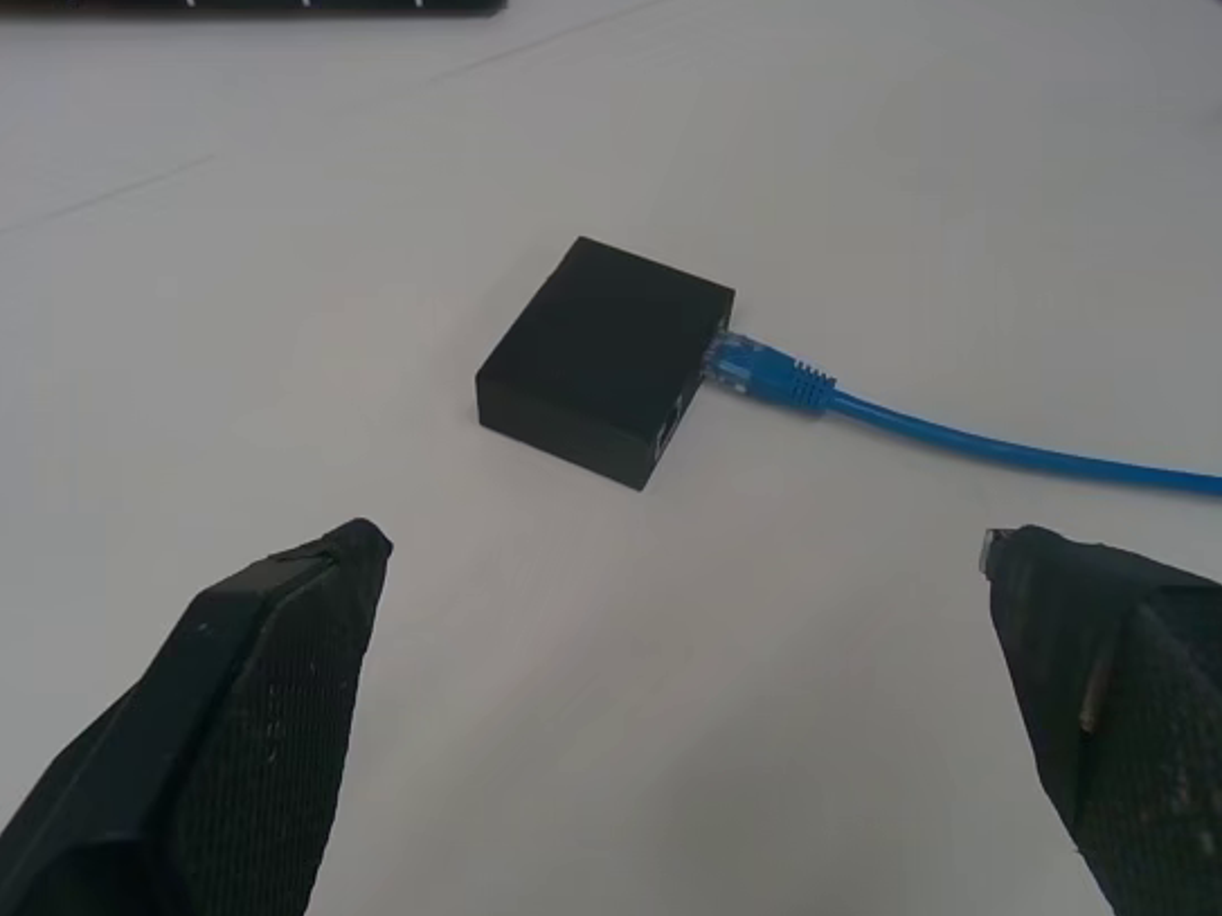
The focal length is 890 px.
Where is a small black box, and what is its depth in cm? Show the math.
Location: (592, 376)
Edges: (515, 319), (692, 393)
Size in pixels = √((692 − 515)² + (393 − 319)²) = 192 px
Actual size ≈ 4.7 cm
Distance = focal length × actual size / size in pixels = 890 × 4.7 / 192 = 21.8 cm
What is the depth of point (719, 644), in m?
0.19
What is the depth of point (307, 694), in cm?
7.8
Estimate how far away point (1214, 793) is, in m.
0.06
